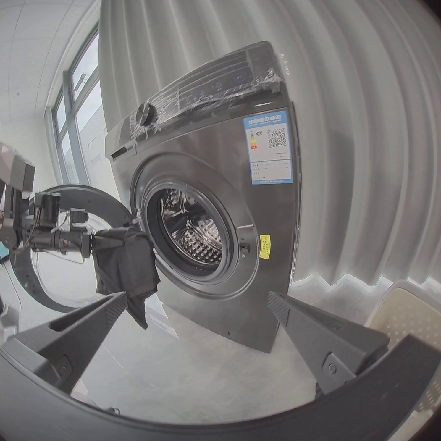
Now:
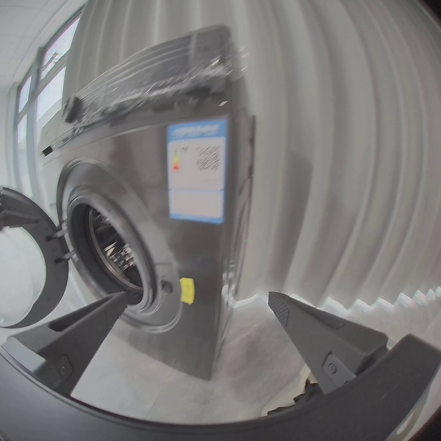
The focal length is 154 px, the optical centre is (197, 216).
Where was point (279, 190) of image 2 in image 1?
[325, 168]
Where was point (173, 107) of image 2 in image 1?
[245, 105]
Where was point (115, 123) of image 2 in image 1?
[195, 120]
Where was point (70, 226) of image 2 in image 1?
[146, 213]
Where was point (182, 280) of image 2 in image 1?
[260, 237]
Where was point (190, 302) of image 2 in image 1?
[266, 257]
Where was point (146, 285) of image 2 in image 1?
[225, 251]
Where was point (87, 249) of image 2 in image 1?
[159, 234]
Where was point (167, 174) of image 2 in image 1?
[246, 153]
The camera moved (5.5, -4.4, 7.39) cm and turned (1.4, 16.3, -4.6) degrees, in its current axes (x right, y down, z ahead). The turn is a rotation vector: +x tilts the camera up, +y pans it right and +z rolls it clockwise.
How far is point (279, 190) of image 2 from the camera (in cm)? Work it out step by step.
Match in image 1: (325, 168)
Lens distortion: too large to triangulate
Depth by eye ≈ 56.5 cm
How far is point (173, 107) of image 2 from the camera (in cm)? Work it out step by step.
Match in image 1: (245, 105)
Lens distortion: too large to triangulate
Depth by eye ≈ 14.7 cm
